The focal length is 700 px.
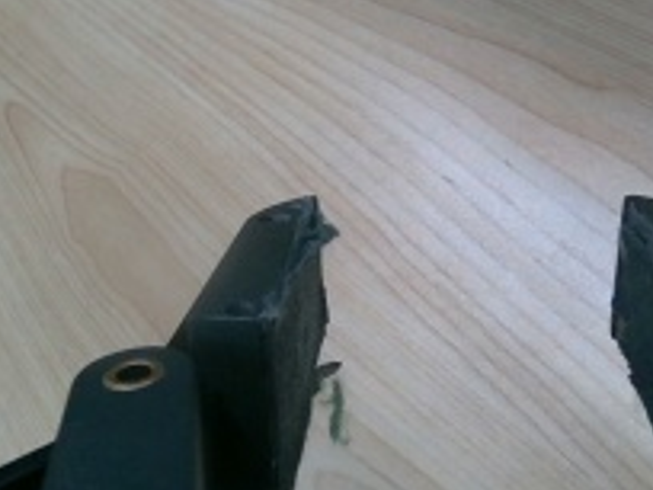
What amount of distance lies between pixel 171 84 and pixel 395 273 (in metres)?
0.127

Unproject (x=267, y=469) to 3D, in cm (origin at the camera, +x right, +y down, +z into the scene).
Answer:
(-0.6, 2.4, 7.8)

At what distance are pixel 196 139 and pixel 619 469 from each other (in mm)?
171

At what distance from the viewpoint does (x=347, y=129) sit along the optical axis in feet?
0.724

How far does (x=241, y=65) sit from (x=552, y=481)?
0.176m

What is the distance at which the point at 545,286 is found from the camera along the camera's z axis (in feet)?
0.561

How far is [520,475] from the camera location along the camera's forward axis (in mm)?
155

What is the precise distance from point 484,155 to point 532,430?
0.255ft

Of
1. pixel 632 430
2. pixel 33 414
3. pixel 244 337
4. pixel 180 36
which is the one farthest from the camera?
pixel 180 36

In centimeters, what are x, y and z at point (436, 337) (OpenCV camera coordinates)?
(2.9, 2.4, 17.8)

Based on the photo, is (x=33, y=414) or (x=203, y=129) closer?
(x=33, y=414)

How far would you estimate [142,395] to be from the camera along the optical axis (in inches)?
2.75

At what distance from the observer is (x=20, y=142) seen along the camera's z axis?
0.290 meters

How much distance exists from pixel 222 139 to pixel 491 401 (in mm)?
130

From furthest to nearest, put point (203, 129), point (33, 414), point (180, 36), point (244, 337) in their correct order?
point (180, 36)
point (203, 129)
point (33, 414)
point (244, 337)

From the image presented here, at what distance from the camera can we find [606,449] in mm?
150

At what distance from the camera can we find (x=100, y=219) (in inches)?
9.89

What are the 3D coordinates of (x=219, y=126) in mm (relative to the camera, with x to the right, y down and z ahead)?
(-36, -41, 246)

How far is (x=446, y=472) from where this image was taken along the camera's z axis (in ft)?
0.536

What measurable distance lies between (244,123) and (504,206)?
0.099m

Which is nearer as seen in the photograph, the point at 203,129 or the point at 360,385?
the point at 360,385

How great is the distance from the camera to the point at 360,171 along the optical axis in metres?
0.212

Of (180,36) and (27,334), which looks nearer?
(27,334)
